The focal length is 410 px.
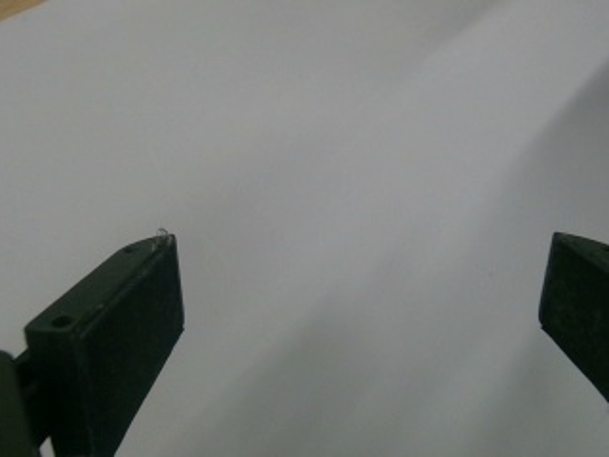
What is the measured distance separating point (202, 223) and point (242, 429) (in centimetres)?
8.4

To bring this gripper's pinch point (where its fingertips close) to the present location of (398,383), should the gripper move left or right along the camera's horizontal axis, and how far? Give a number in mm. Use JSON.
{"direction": "right", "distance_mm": 19}

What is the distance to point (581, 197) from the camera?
0.171m

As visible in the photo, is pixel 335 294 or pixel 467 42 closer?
pixel 335 294

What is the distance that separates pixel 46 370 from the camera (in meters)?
0.063

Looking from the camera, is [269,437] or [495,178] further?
[495,178]

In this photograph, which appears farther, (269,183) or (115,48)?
(115,48)

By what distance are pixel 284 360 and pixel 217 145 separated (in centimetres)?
11.1

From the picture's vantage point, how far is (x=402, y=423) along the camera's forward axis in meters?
0.130

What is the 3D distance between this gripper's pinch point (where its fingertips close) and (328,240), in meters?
0.056

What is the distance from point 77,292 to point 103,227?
120 millimetres

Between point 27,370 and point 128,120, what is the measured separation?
18.0 cm

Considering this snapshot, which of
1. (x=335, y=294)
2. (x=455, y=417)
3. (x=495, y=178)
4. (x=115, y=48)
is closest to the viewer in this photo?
(x=455, y=417)

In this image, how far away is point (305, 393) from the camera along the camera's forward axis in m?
0.138

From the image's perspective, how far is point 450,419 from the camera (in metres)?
0.130

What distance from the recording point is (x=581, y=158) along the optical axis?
183 millimetres

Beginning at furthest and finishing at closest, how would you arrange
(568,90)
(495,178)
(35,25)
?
(35,25) → (568,90) → (495,178)

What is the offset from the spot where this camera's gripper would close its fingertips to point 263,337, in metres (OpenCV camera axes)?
(-0.028, 0.032, 0.036)

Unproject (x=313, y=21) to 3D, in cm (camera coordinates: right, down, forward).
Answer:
(0.5, -12.9, 25.7)

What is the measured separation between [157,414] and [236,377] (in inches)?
1.11

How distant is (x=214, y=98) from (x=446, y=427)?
18.9cm

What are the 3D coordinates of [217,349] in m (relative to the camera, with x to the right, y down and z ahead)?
(-0.031, 0.043, 0.148)

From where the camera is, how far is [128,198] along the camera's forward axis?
0.622 ft

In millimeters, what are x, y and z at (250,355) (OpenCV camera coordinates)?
(-19, 45, 146)

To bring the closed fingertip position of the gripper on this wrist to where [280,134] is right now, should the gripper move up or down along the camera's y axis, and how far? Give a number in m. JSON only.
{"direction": "up", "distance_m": 0.054}

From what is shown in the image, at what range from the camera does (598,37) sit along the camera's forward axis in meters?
0.230

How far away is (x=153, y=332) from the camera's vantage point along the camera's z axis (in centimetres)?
8.3
